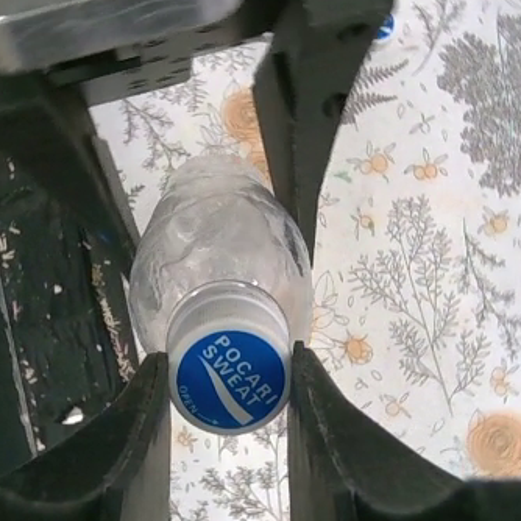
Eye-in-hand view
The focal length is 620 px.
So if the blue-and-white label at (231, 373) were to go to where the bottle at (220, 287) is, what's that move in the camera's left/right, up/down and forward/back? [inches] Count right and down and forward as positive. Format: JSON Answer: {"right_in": -0.1, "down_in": -0.8, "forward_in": 0.6}
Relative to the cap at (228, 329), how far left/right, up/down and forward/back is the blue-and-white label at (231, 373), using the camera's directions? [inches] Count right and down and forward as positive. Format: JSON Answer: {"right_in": 0.0, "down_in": 0.4, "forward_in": 0.1}
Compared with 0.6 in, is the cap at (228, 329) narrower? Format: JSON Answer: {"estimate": false}
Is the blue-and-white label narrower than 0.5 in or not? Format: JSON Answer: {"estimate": false}
